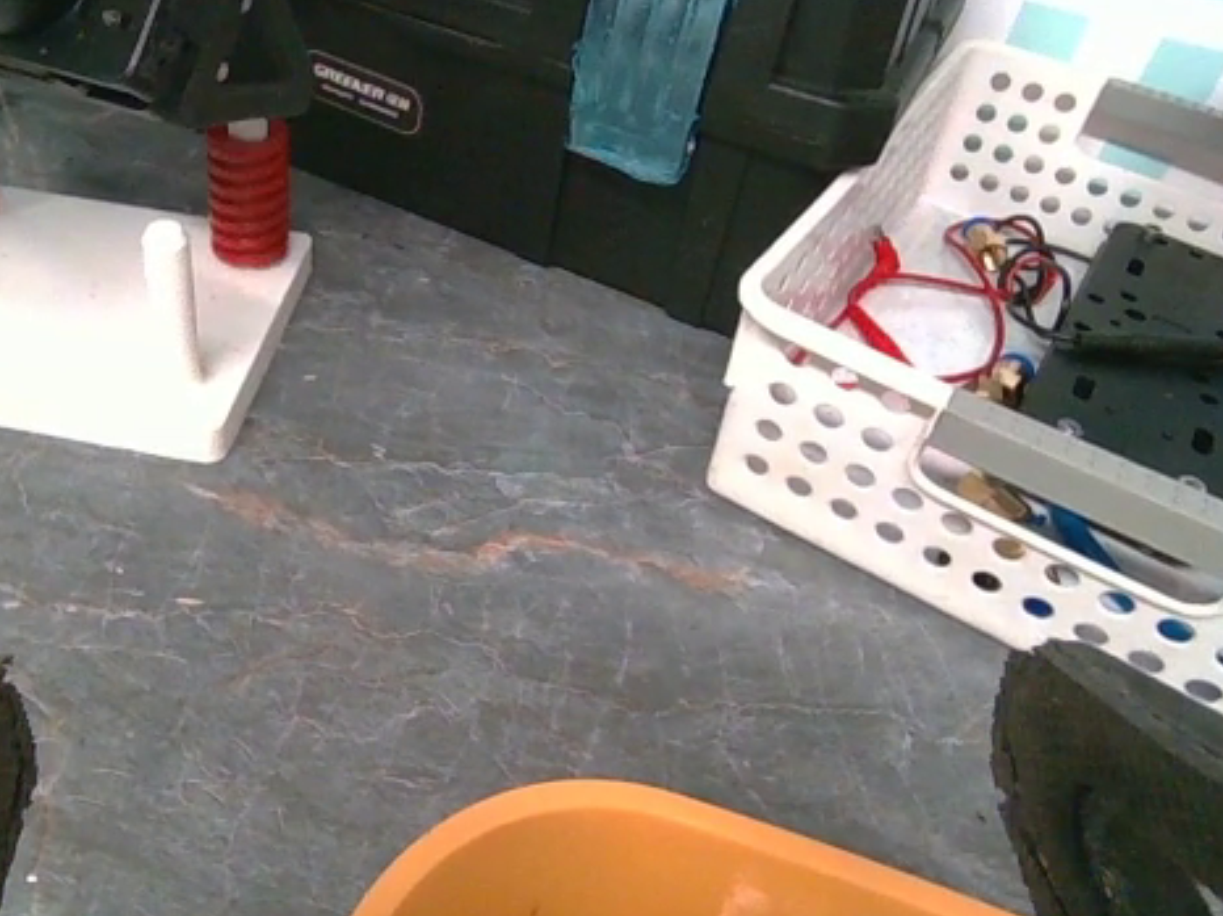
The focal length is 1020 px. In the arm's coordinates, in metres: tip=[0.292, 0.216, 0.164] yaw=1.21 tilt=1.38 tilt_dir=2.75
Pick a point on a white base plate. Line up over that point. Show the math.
White base plate: pixel (11, 321)
Going straight down, the gripper lands: below the image
Error right in the image ~ -0.147 m
Error up in the image ~ 0.225 m
Image right, in the arm's axes = (cos(yaw), sin(yaw)) = (cos(1.21), sin(1.21)) = (0.353, 0.936)
Image up, in the arm's axes = (-sin(yaw), cos(yaw)) = (-0.936, 0.353)
Move = error right * image right + error up * image up = -0.147 * (0.353, 0.936) + 0.225 * (-0.936, 0.353) = (-0.262, -0.058) m
New position = tip + move = (0.292, 0.216) + (-0.262, -0.058) = (0.030, 0.158) m
Distance to move = sqrt((-0.262)**2 + (-0.058)**2) = 0.268 m
Lined up to begin with (within 0.02 m)? 0.268 >= 0.02, so no
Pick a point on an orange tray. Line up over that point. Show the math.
Orange tray: pixel (565, 885)
Going straight down, the gripper lands: below the image
Error right in the image ~ 0.029 m
Error up in the image ~ 0.036 m
Image right, in the arm's axes = (cos(yaw), sin(yaw)) = (cos(1.21), sin(1.21)) = (0.353, 0.936)
Image up, in the arm's axes = (-sin(yaw), cos(yaw)) = (-0.936, 0.353)
Move = error right * image right + error up * image up = 0.029 * (0.353, 0.936) + 0.036 * (-0.936, 0.353) = (-0.023, 0.040) m
New position = tip + move = (0.292, 0.216) + (-0.023, 0.040) = (0.269, 0.256) m
Distance to move = sqrt((-0.023)**2 + 0.040**2) = 0.046 m
Lined up to begin with (within 0.02 m)? 0.046 >= 0.02, so no
